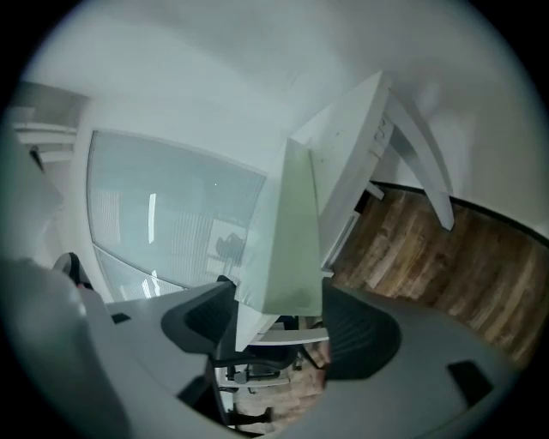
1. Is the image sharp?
No, it looks somewhat soft and hazy.
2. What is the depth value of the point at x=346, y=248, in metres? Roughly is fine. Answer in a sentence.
The depth is 1.03 metres.
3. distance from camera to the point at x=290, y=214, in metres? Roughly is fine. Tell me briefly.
Depth: 0.16 metres.
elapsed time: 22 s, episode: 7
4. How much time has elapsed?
22 seconds have elapsed.
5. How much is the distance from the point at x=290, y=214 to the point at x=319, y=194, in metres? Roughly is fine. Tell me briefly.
0.06 metres
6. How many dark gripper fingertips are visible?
There are two dark gripper fingertips.
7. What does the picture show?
A fisheye view from a gripper with dark fingertips near a long pale green object, with white furniture, a frosted glass panel and a wood-look floor around it.
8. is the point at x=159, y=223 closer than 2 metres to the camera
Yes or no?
Yes.
